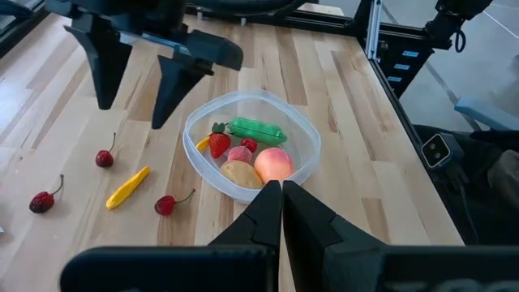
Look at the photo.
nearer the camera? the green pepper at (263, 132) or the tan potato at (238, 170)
The tan potato.
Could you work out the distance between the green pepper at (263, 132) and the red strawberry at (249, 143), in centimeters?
2.8cm.
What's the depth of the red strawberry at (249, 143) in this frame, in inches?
14.9in.
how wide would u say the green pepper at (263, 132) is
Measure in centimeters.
3.0cm.
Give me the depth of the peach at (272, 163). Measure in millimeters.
338mm.
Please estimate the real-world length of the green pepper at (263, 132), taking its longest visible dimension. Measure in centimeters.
8.9cm.
